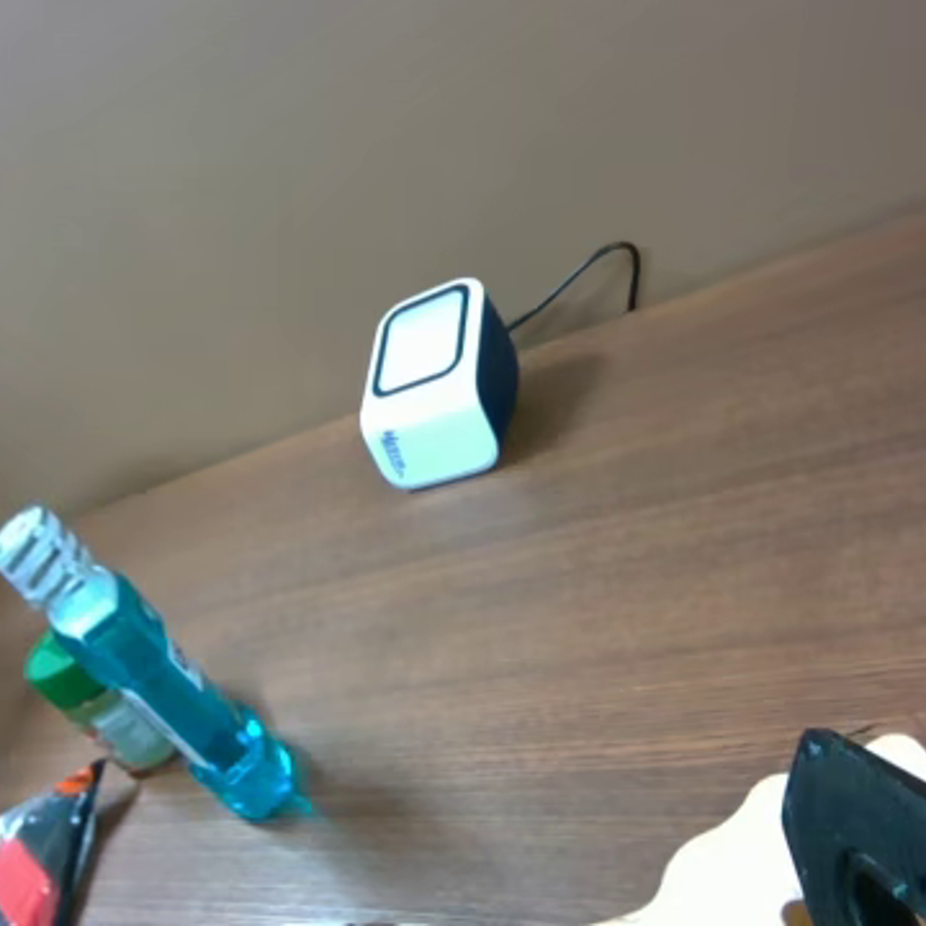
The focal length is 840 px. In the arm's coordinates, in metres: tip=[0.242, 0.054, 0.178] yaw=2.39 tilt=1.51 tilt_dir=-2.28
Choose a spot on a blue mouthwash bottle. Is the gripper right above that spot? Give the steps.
Blue mouthwash bottle: pixel (104, 618)
Spot straight below the gripper: below the image
Gap right in the image ~ -0.169 m
Gap up in the image ~ 0.195 m
Image right, in the arm's axes = (cos(yaw), sin(yaw)) = (cos(2.39), sin(2.39)) = (-0.731, 0.683)
Image up, in the arm's axes = (-sin(yaw), cos(yaw)) = (-0.683, -0.731)
Move = gap right * image right + gap up * image up = -0.169 * (-0.731, 0.683) + 0.195 * (-0.683, -0.731) = (-0.010, -0.258) m
New position = tip + move = (0.242, 0.054) + (-0.010, -0.258) = (0.232, -0.204) m
Distance to move = sqrt((-0.010)**2 + (-0.258)**2) = 0.258 m
Lined up (within 0.02 m)? 0.258 >= 0.02, so no
